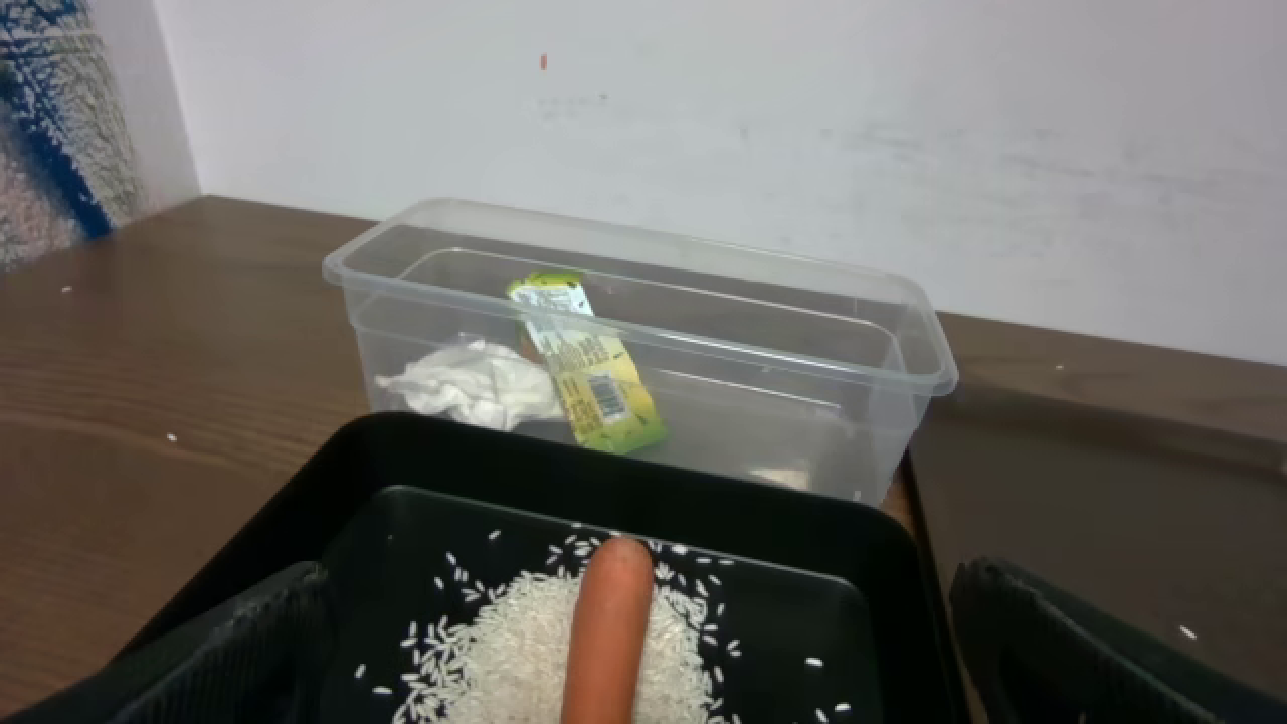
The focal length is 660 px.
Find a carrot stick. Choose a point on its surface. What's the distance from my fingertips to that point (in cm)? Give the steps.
Where the fingertips would meet: pixel (641, 594), depth: about 9.5 cm
Carrot stick: pixel (602, 634), depth: about 24.2 cm
Forward = object depth - fingertip depth = 24.2 - 9.5 = 14.7 cm
Right of the fingertips: about -1.6 cm
Down from the fingertips: about 6.7 cm
Distance = sqrt(forward^2 + right^2 + down^2) = sqrt(14.7^2 + (-1.6)^2 + 6.7^2) = 16.2 cm
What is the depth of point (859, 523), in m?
0.302
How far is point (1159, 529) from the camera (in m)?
0.371
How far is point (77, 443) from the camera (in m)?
0.344
